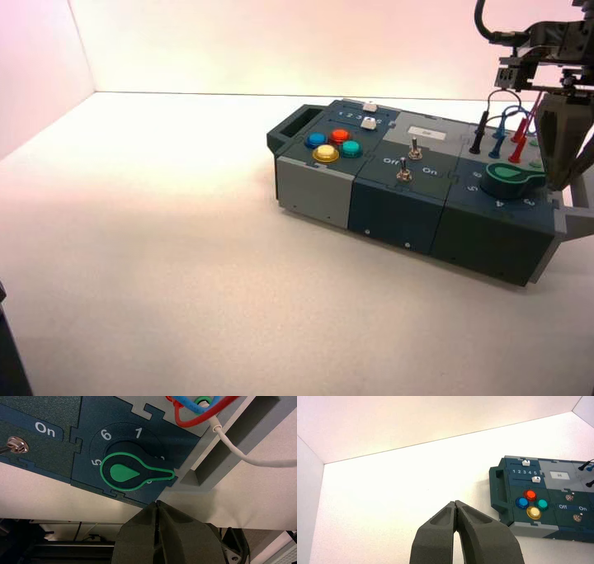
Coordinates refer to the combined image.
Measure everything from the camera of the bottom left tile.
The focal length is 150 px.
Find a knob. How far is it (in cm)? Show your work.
Position in the image: (124, 472)
Opposite edges: (124, 491), (146, 453)
Size in the image = √((146 - 124)² + (491 - 453)²) = 44 px
Physical size ≈ 4.0 cm
Distance from the camera = focal length · physical size / size in the image = 150 · 4.0 / 44 = 13.6 cm
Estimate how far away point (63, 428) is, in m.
0.126
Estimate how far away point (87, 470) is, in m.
0.154
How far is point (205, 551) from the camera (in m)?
0.070
